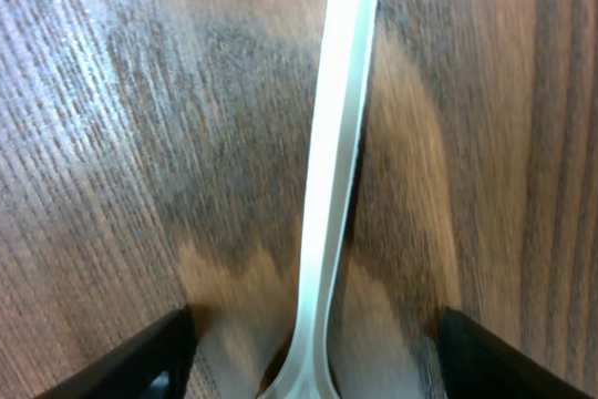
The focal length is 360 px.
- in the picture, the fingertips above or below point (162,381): Above.
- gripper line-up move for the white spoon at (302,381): 0.004 metres to the left; 0.016 metres down.
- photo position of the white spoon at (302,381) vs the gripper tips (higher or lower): Lower.
